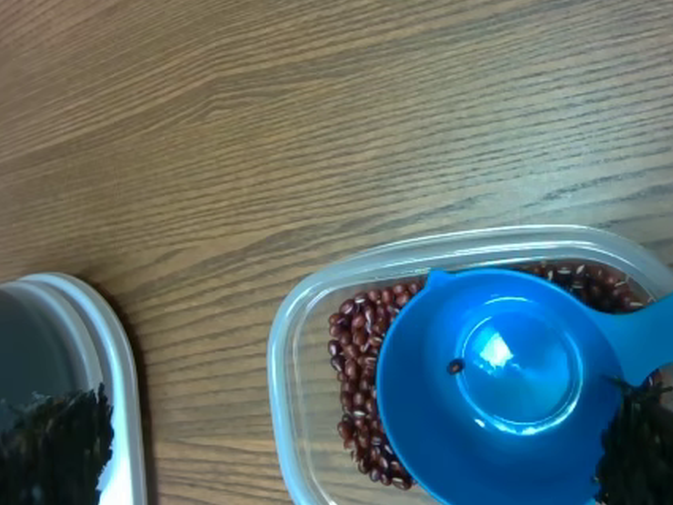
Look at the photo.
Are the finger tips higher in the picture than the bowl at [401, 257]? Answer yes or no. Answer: no
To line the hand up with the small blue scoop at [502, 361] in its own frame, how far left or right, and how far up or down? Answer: 0.053 m right / 0.057 m down
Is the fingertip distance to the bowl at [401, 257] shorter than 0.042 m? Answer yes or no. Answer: no
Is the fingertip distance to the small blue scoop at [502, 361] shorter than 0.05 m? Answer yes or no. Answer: no
